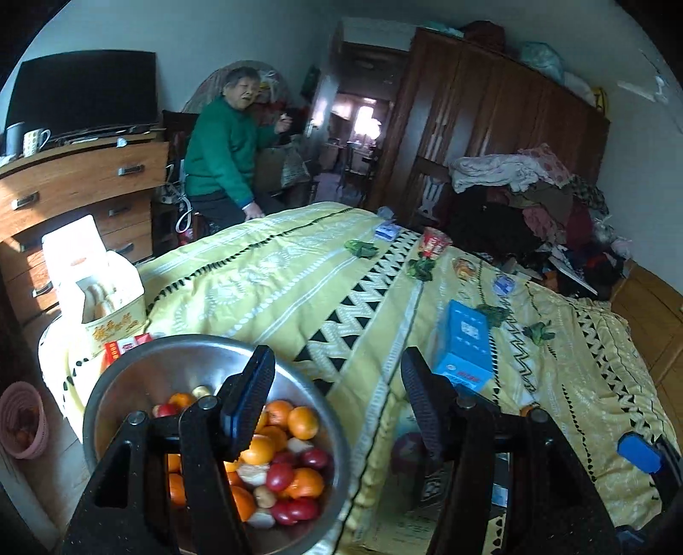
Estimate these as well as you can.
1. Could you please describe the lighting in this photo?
Rather dim indoor light
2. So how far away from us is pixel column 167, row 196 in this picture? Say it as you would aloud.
forty-one inches
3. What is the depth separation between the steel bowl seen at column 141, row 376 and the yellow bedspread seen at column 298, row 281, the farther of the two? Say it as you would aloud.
sixteen inches
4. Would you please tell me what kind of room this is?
It looks like a lived-in bedroom.
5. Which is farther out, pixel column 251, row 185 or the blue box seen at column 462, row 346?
pixel column 251, row 185
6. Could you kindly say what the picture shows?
Two black grippers are in front of a metal bowl of fruit and scattered items on a patterned cover, with a person in a green top, a television and a wooden wardrobe in the background.
